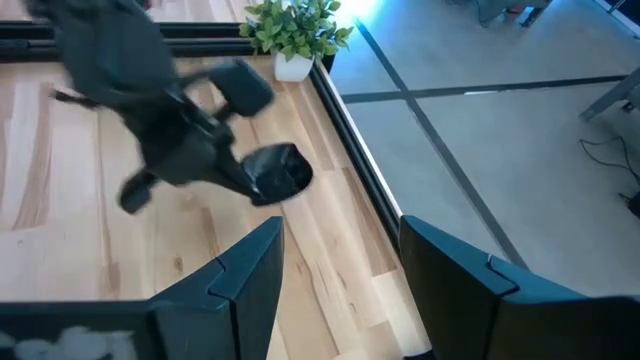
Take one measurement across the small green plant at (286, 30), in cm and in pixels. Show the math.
Physical size ≈ 18.6 cm
Opposite edges: (240, 30), (352, 30)
Apparent size = 352 − 240 = 112 px
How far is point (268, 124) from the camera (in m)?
0.53
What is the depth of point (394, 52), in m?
2.32
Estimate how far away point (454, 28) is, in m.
2.75
